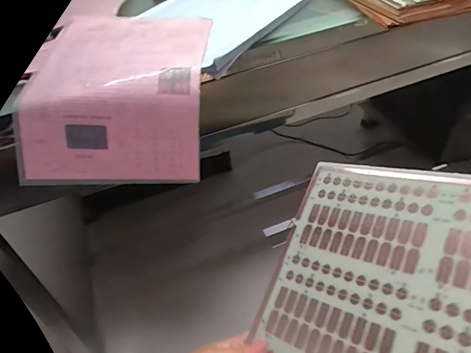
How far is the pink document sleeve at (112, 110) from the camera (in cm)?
51.2
